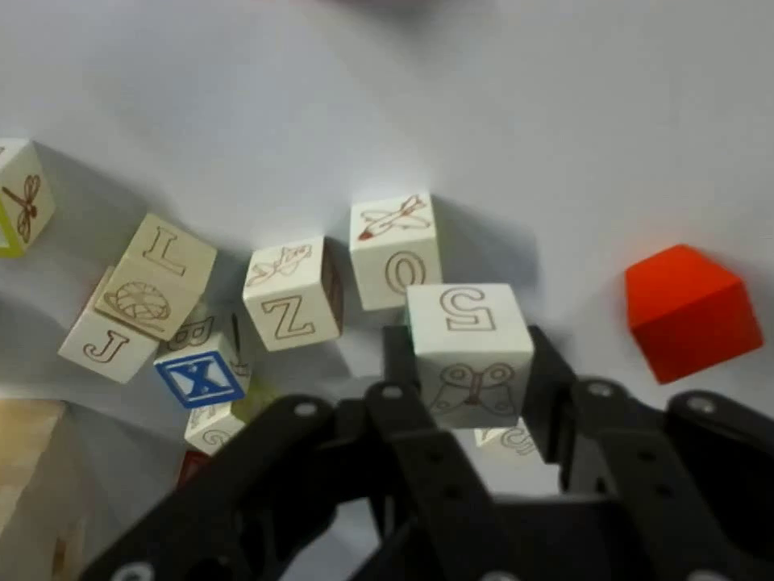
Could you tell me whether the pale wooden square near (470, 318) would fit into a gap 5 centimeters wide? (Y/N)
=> Y
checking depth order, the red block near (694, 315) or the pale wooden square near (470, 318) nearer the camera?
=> Going with the pale wooden square.
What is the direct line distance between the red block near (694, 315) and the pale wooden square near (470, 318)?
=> Close to 0.107 meters.
